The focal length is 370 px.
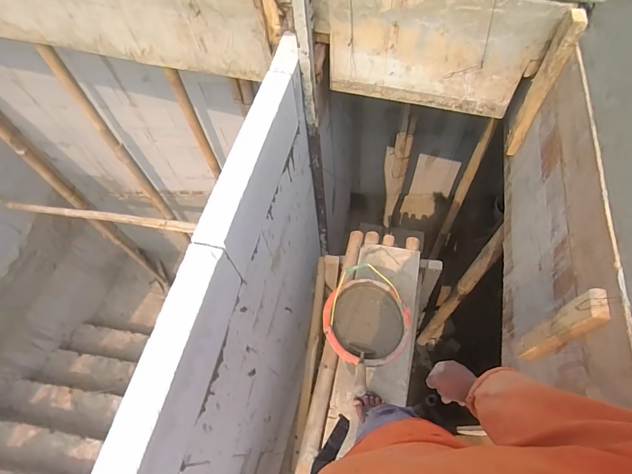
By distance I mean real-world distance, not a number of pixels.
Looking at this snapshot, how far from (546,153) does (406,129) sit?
1145 millimetres

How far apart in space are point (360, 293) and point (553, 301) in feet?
1.973

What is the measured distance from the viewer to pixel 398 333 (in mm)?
1178

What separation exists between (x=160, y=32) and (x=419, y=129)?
1.866 metres

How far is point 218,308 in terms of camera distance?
2.839 feet

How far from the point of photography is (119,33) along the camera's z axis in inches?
57.09

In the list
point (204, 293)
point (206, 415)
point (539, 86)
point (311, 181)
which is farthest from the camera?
point (311, 181)

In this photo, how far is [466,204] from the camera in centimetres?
274.8

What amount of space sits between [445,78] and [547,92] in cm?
33.6

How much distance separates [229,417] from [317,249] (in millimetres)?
1053

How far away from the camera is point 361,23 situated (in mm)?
1158

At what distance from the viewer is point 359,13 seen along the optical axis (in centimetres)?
113.3

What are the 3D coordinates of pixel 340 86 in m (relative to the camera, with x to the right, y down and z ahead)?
(0.096, -0.548, 1.369)

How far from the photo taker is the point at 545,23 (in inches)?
40.25

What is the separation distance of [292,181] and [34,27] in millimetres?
1146

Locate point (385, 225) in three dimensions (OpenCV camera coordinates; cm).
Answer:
(55.9, -8.2, 285.9)

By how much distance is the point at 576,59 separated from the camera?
2.853 ft

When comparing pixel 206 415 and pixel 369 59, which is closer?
pixel 206 415

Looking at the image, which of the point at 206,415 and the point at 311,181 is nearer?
the point at 206,415

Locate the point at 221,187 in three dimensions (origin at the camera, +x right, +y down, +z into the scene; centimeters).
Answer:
(-22.1, -11.6, 92.3)

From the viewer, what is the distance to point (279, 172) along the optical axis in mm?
1167

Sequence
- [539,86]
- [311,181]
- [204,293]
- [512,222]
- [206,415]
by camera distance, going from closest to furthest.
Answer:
[204,293]
[206,415]
[539,86]
[512,222]
[311,181]

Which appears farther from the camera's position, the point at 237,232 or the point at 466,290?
the point at 466,290
